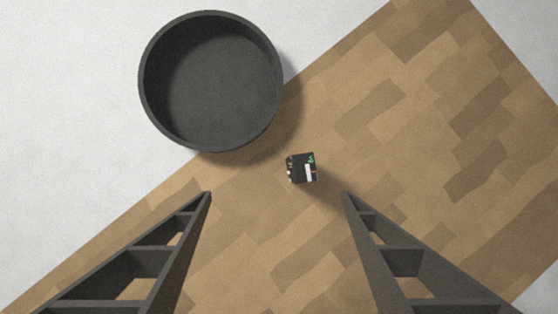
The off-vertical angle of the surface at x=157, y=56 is 2°.
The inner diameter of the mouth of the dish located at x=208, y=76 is 4.1 in.
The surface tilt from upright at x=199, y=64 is 90°.
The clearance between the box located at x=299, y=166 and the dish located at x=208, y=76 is 1.1 in.
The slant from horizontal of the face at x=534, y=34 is 0°.
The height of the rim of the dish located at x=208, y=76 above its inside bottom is 0.9 in.
